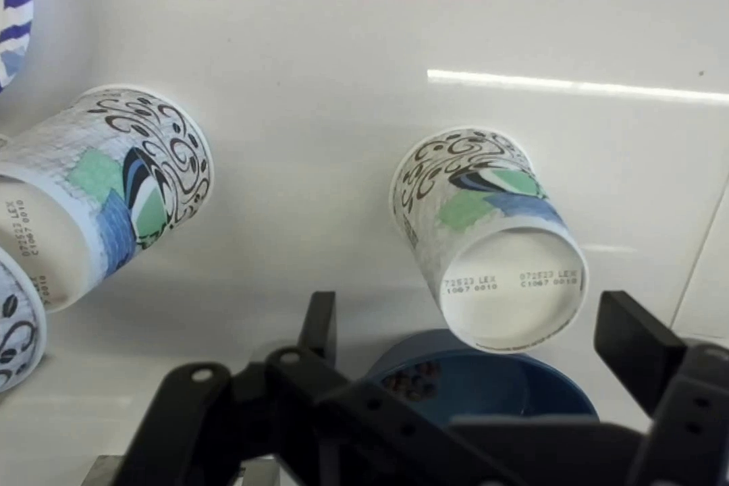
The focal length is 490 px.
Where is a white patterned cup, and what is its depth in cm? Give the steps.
Pixel: (500, 260)
Endpoints: (421, 271), (552, 206)
Size in the image = sqrt((552 - 421)**2 + (271 - 206)**2) = 146 px
Physical size ~ 6.1 cm
Distance from the camera = focal length * physical size / size in the image = 490 * 6.1 / 146 = 20.5 cm
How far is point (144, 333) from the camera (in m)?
0.342
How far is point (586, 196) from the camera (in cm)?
30.1
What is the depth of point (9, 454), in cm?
38.9
